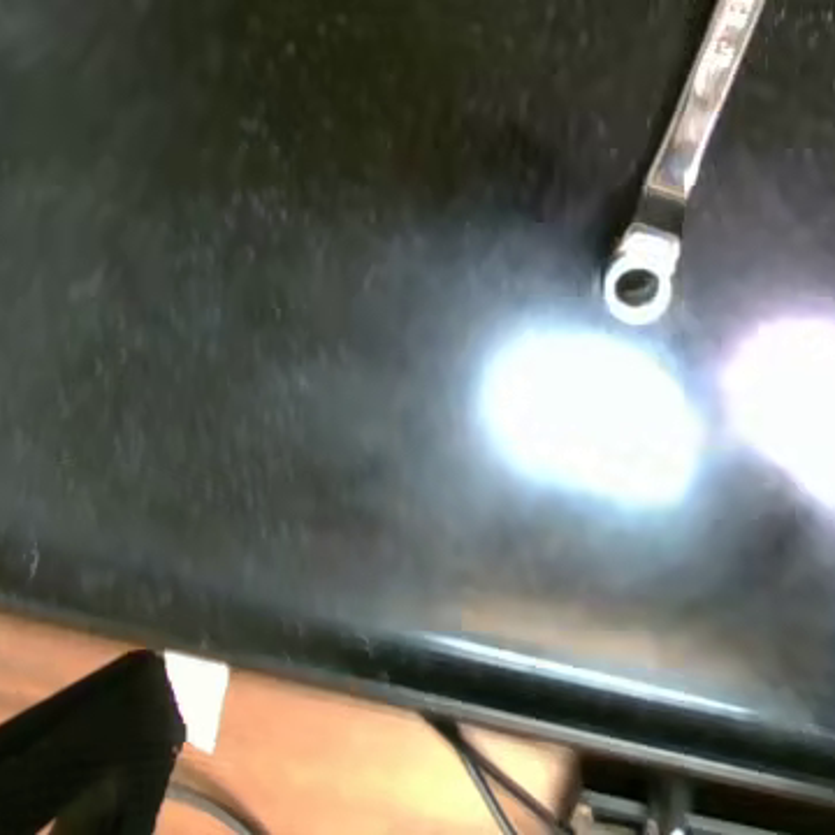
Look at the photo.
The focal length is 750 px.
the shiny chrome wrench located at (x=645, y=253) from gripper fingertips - 5.8 in
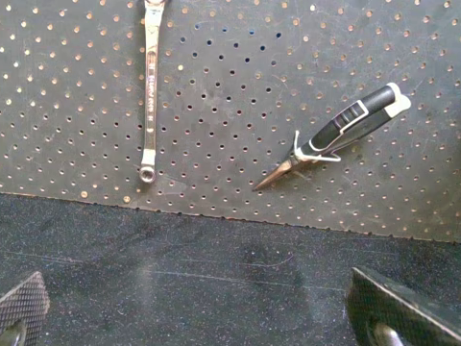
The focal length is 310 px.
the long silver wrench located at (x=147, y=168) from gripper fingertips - 9.9 in
